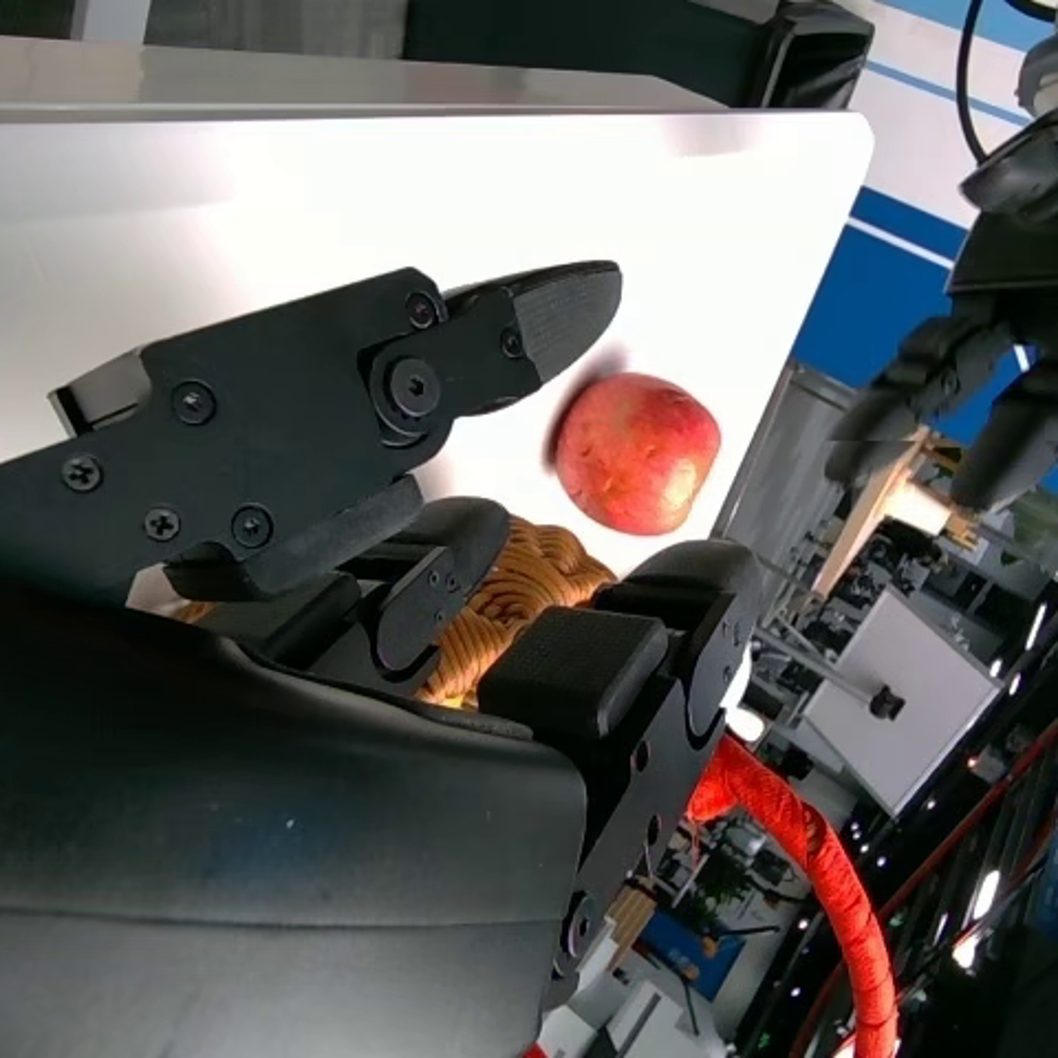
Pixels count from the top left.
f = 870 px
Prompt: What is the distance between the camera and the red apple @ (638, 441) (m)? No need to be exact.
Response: 0.38m

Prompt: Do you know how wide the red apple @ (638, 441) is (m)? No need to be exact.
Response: 0.07m

